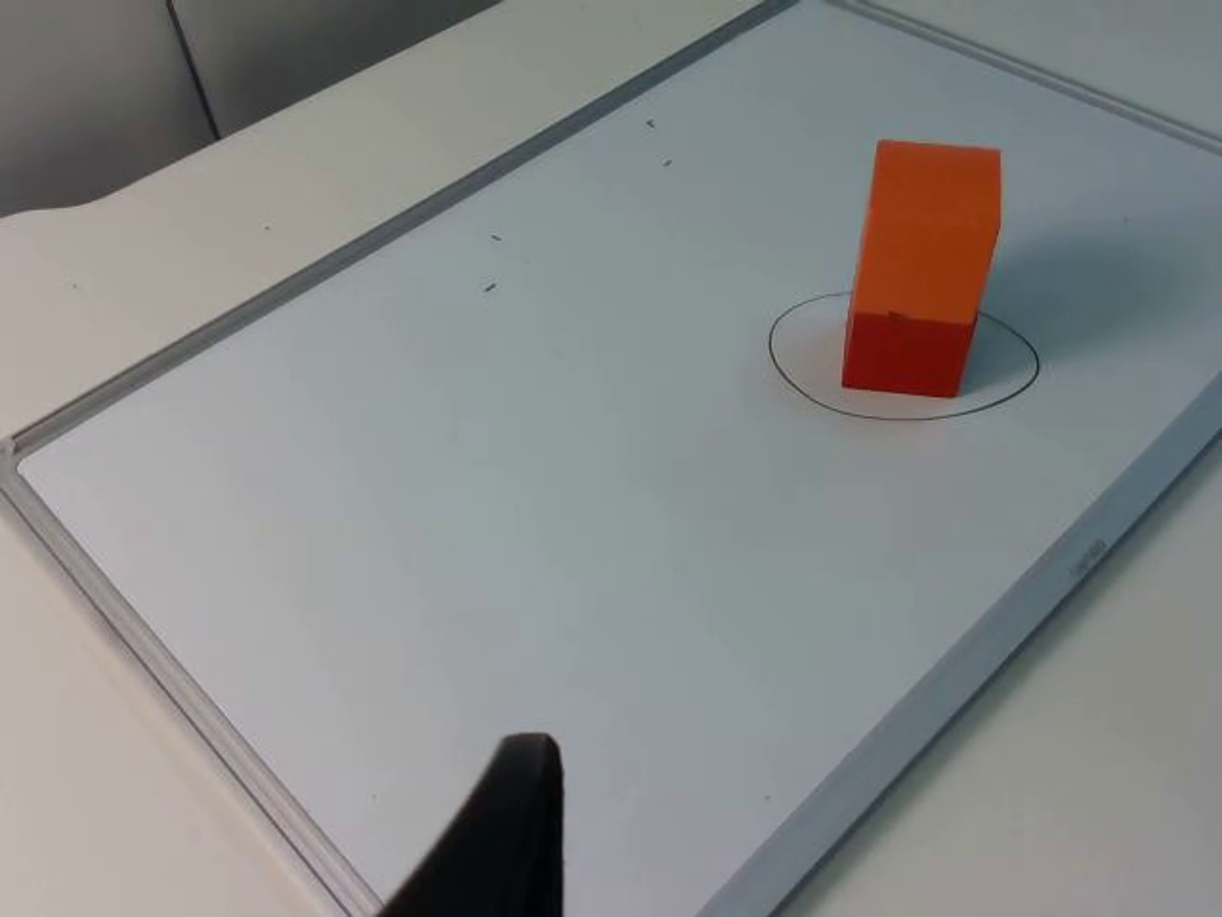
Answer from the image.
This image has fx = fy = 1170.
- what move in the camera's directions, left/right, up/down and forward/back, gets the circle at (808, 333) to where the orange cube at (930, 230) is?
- right: 31 millimeters, up: 27 millimeters, back: 103 millimeters
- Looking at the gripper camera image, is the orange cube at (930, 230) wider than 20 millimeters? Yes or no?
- yes
